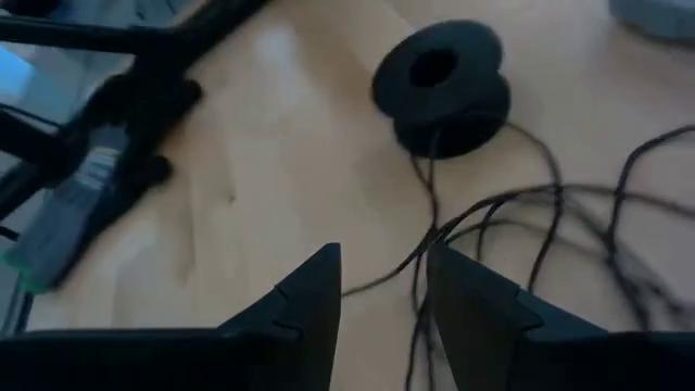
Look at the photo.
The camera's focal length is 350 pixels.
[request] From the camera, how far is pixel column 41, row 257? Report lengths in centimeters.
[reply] 31.5
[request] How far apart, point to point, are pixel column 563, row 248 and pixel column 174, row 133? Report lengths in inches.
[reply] 13.8
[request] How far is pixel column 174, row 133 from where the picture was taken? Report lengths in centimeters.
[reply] 35.6
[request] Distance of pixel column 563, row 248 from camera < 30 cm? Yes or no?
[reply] Yes.
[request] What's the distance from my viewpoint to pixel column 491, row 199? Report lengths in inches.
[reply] 6.5
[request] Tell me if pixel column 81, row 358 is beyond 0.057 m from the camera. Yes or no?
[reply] No.
